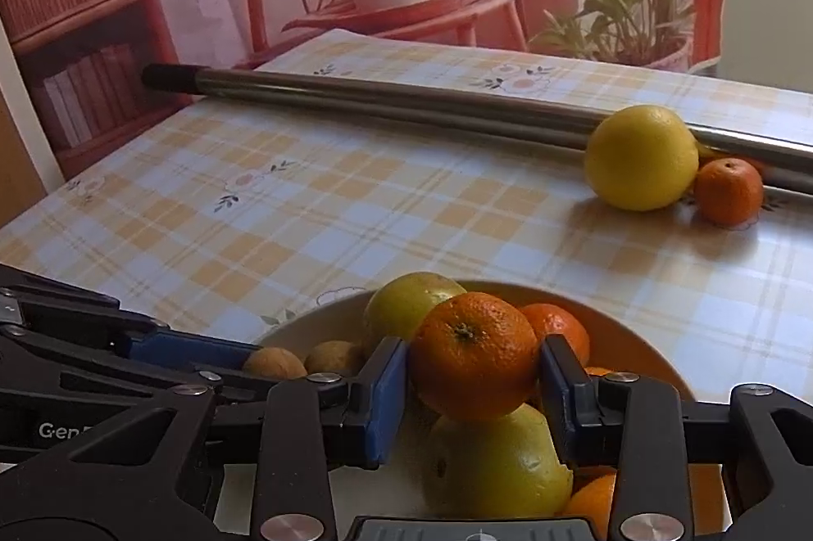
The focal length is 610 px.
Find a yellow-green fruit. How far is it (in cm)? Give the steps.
Location: (640, 161)
Opposite edges: (584, 157), (698, 157)
Size in the image = 698 - 584 = 114 px
Real size: about 6.1 cm
Distance from the camera = focal length * real size / size in the image = 610 * 6.1 / 114 = 32.6 cm
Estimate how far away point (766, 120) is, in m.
0.396
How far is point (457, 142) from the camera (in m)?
0.424
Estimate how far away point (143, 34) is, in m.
0.678
